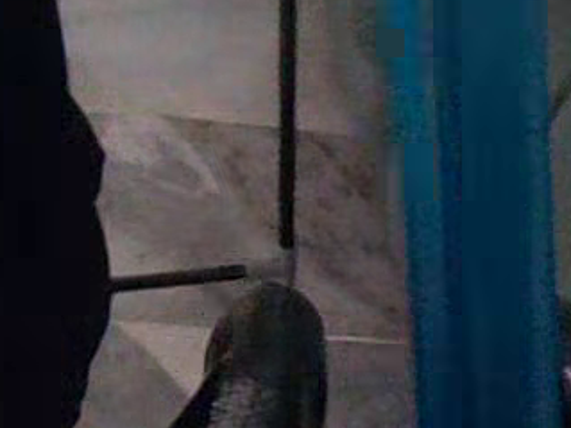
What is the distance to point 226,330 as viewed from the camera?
86 millimetres

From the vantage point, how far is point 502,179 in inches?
2.15

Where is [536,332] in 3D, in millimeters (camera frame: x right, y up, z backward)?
(19, -9, -54)

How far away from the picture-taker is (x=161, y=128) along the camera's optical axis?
88.9 cm

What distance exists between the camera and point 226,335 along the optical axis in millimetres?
84

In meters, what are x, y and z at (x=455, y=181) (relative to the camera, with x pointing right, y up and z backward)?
(0.013, 0.002, -0.056)

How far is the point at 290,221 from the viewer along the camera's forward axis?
0.76 meters

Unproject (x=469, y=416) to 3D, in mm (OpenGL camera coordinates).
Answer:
(15, -16, -56)

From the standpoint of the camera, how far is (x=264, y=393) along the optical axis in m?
0.07

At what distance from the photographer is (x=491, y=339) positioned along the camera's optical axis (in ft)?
0.18

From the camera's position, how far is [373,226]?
2.760 feet

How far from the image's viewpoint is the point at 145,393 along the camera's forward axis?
2.395ft
